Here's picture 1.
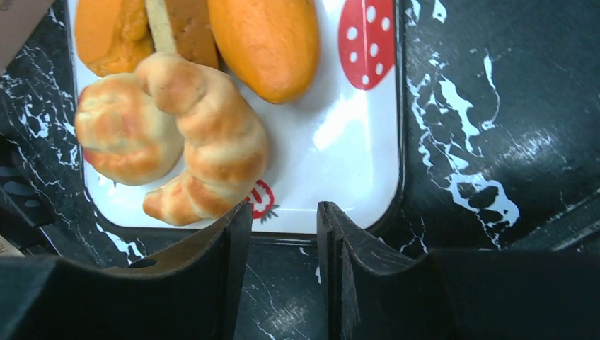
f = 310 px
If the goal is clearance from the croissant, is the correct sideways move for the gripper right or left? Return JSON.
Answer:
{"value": "right"}
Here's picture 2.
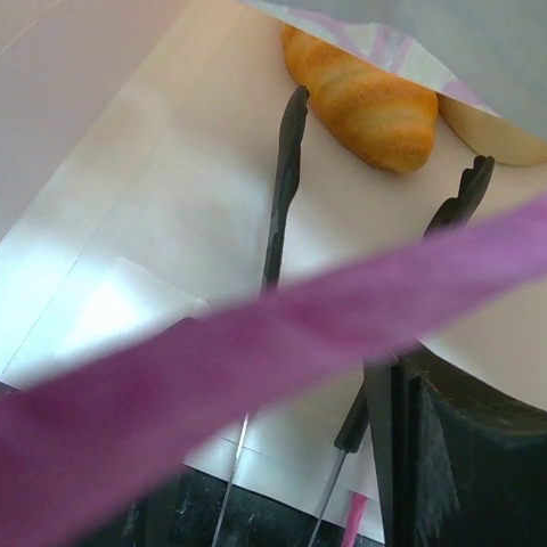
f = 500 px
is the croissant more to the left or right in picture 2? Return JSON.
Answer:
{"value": "right"}
